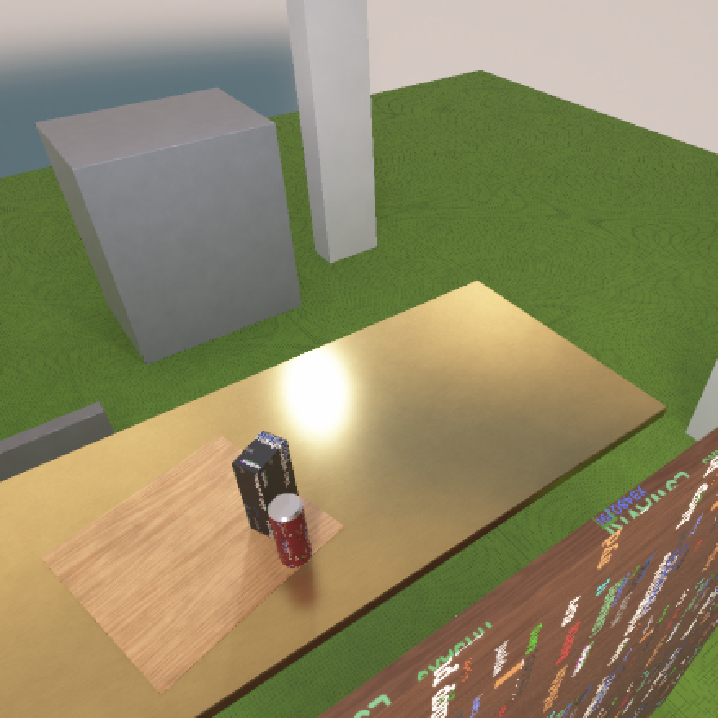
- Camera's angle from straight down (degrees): 51
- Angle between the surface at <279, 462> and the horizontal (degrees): 89
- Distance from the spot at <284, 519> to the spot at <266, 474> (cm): 8.3
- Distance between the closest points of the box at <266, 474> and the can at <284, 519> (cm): 2.5
